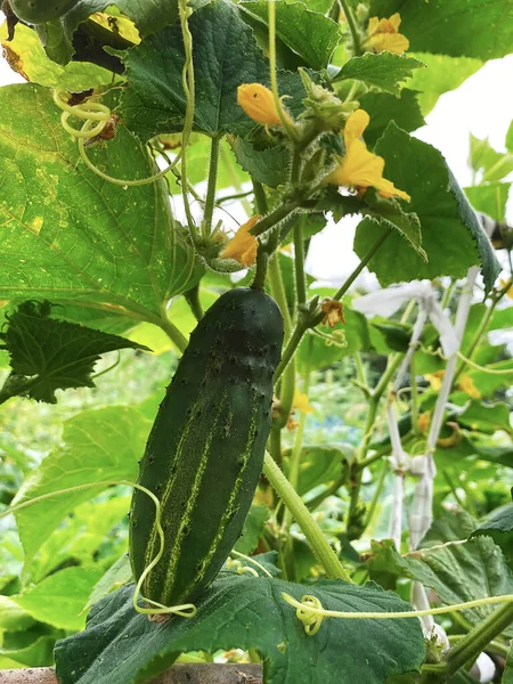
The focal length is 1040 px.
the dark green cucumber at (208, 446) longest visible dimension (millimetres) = 138
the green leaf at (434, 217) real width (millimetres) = 91
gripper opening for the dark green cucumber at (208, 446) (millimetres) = 48
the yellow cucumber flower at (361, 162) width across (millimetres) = 33
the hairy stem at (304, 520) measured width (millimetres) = 7
